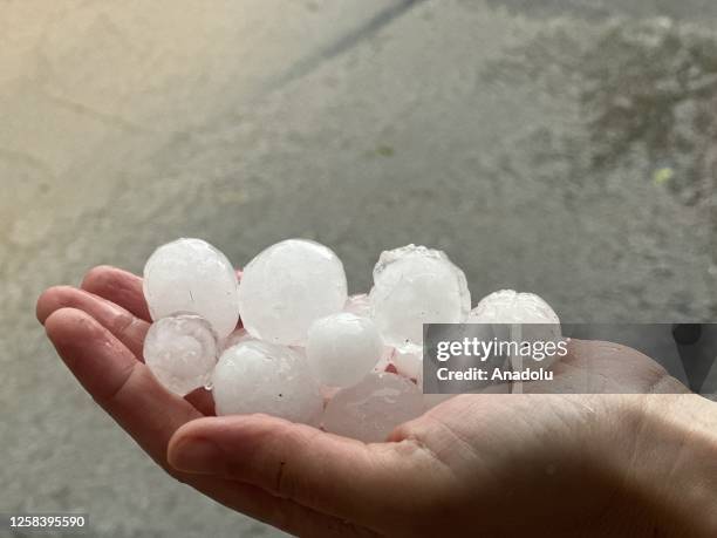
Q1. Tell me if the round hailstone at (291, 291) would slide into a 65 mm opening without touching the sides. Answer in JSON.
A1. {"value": true}

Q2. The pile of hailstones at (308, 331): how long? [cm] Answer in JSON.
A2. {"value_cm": 10.6}

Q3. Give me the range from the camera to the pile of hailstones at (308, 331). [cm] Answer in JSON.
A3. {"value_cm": 35.4}

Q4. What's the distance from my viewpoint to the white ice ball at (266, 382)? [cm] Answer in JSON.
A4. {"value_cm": 33.9}

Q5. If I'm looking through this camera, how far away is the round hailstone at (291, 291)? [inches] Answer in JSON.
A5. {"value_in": 14.2}

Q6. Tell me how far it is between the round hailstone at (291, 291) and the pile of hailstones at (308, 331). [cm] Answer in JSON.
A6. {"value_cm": 1.3}

